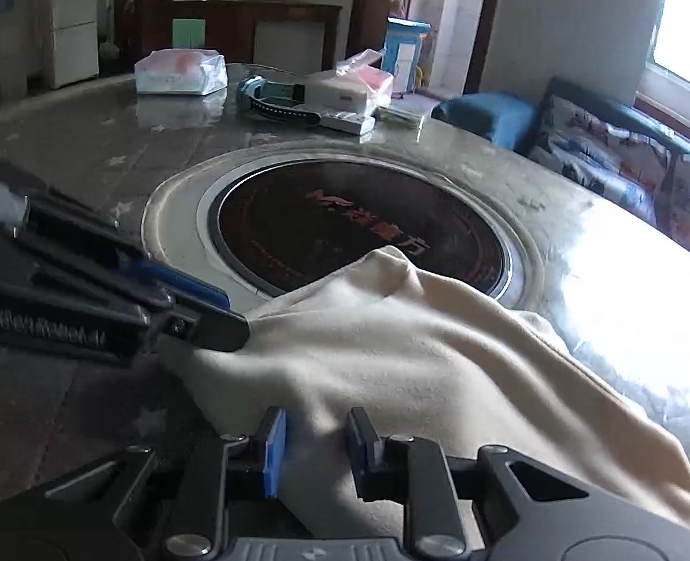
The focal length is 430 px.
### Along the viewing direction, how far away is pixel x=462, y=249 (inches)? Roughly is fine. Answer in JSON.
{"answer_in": 12}

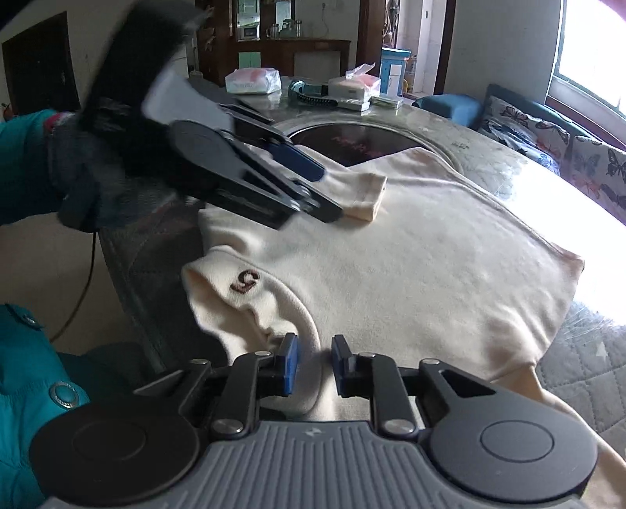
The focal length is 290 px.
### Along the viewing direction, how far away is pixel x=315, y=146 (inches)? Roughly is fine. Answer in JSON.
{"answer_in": 15}

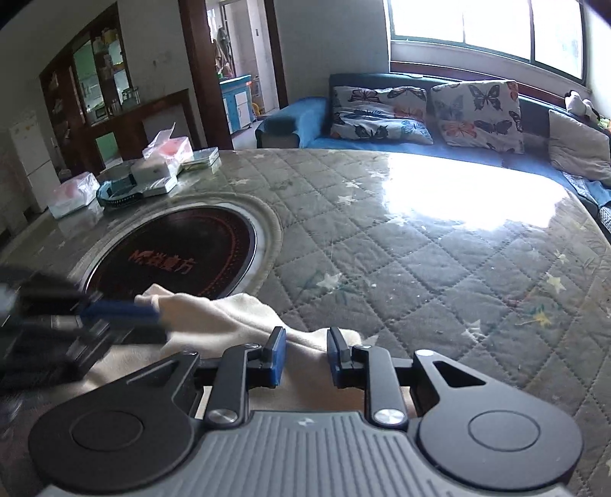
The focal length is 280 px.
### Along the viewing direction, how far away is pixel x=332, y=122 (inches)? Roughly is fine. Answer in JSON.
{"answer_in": 65}

